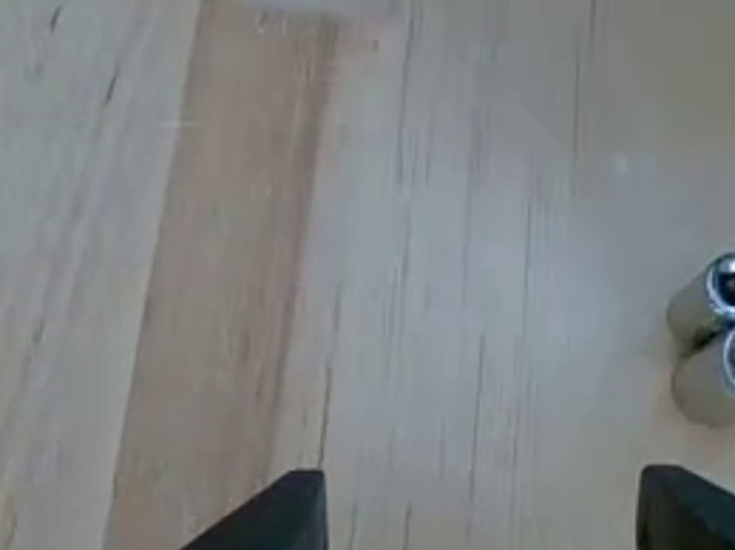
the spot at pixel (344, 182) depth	7.7 inches
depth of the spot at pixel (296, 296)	7.4 inches
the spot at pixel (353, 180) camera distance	7.7 inches
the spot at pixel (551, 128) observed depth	7.9 inches
